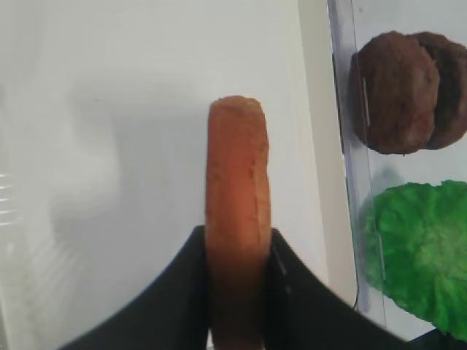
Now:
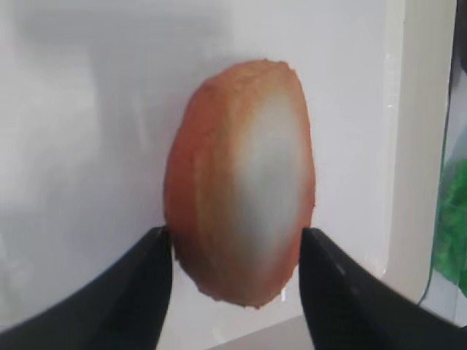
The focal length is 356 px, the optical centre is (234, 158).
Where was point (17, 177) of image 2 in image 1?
[59, 225]
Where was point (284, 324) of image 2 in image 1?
hidden
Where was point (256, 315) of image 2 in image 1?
hidden
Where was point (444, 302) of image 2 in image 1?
[385, 314]
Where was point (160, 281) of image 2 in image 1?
on the gripper
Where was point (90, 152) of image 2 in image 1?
[103, 207]
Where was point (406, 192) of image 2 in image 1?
[329, 222]
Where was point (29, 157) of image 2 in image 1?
[66, 212]
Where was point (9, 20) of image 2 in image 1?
[57, 133]
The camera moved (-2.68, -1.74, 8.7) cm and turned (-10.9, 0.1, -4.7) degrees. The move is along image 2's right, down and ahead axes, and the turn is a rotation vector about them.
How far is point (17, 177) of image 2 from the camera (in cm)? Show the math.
Same point in image 1: (59, 225)
Lens distortion: small
Without the rotation = (59, 225) rotated by (10.9, -0.1, 4.7) degrees = (59, 142)
Disparity in x = 59 - 17 = 42 px
Pixels from centre = 59 - 234 = -175 px
Depth = (focal length * move right - pixels from centre * move ahead) / disparity = (356 * (-2.68) - (-175) * 8.7) / 42 = (-954.08 - (-1522.5)) / 42 = 568.42 / 42 = 13.5 cm
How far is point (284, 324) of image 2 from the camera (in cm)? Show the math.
Same point in image 1: hidden, so can't triangulate
Depth ≈ 21.0 cm
